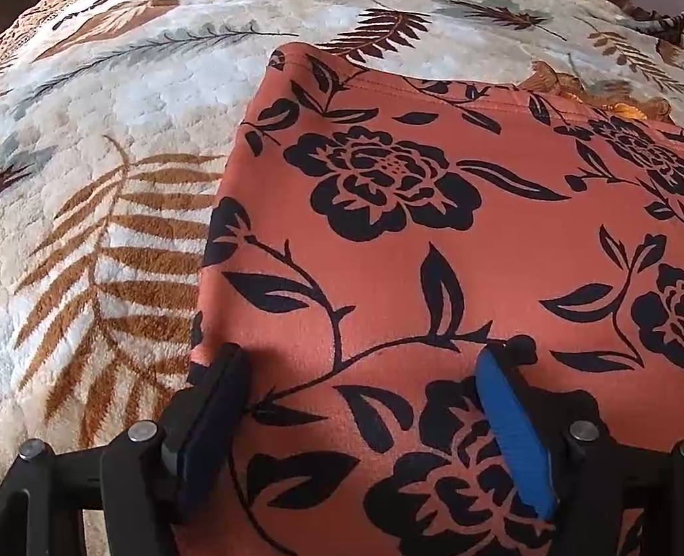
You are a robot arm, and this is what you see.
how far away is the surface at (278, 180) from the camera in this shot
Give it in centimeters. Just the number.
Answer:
15.1
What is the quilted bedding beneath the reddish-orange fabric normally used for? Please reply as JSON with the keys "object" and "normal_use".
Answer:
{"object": "quilted bedding", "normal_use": "covering a bed and keeping people warm"}
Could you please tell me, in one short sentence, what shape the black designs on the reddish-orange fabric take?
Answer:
They are shaped like flowers with leaves and curving stems.
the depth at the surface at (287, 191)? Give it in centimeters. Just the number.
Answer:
14.9
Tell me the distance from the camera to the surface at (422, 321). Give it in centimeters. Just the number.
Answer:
12.1
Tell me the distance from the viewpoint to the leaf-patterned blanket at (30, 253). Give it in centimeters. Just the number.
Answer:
15.1
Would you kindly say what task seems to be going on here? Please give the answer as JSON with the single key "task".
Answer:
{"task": "handling a piece of cloth laid on bedding with a gripper, possibly to fold or arrange it"}
